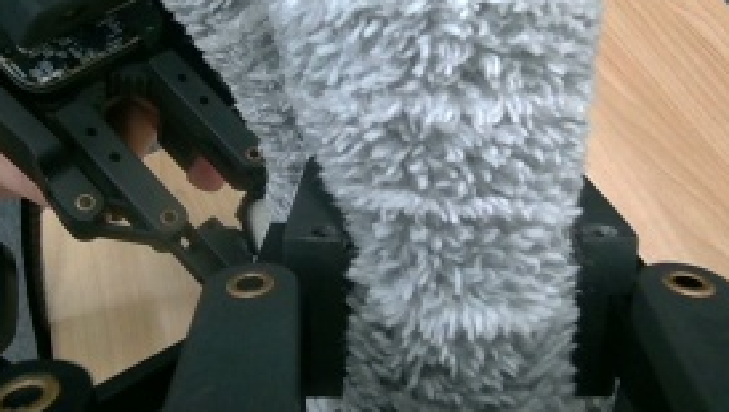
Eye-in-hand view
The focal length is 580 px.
Tell me the distance from the camera to the surface at <381, 110>.
Answer: ~7.0 cm
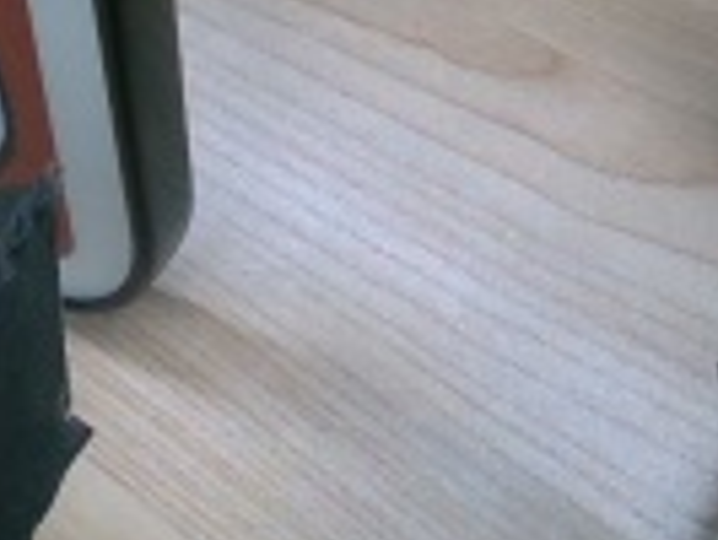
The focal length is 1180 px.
Tell me the distance from the camera to the surface at <67, 521>.
Answer: ~17.3 cm
